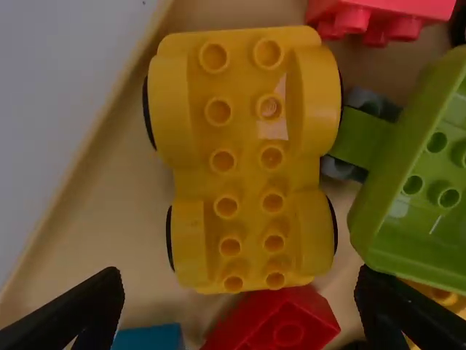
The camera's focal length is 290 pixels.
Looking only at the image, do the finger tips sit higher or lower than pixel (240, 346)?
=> Higher
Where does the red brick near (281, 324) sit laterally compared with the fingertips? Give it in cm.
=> Right: 1.8 cm
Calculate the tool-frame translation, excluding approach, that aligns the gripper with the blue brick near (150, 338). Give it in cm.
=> Left: 4.4 cm, down: 5.9 cm
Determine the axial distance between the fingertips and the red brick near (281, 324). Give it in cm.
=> 1.3 cm
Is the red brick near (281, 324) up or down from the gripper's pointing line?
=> Down
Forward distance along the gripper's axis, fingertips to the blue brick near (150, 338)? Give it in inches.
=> 0.8 in
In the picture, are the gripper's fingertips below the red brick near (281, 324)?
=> No
